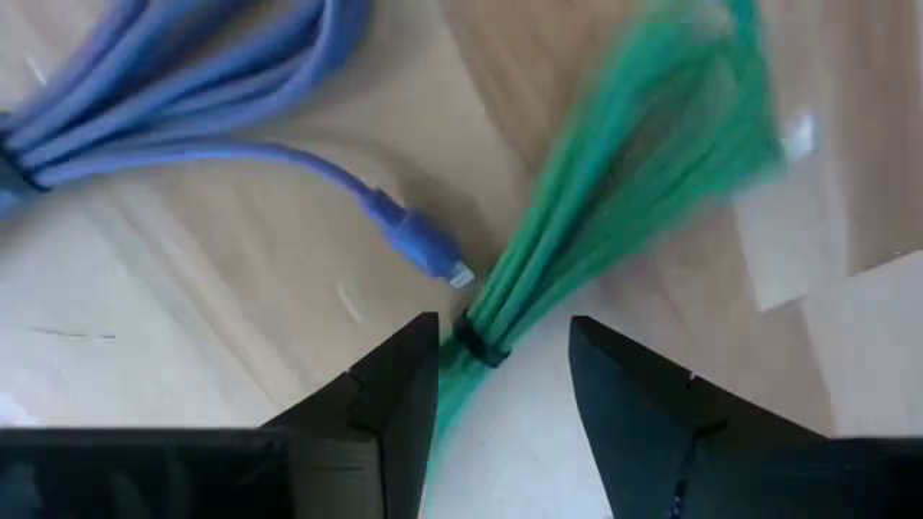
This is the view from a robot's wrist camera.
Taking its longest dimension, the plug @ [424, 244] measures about 3.0 cm.
